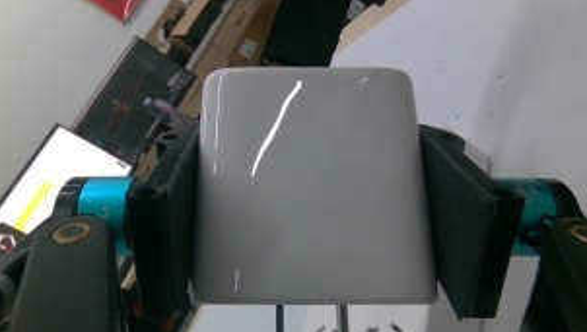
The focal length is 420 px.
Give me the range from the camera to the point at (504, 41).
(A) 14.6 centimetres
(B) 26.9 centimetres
(B) 26.9 centimetres
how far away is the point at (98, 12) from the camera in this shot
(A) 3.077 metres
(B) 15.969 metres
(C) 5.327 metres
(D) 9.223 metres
(A) 3.077 metres
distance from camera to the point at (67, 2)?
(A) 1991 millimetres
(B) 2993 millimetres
(B) 2993 millimetres
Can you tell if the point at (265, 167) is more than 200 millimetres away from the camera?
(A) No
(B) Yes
(A) No
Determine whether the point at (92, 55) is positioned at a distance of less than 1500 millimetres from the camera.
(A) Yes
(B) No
(B) No
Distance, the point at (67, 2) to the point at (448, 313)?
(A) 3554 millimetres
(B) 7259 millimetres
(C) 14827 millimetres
(A) 3554 millimetres
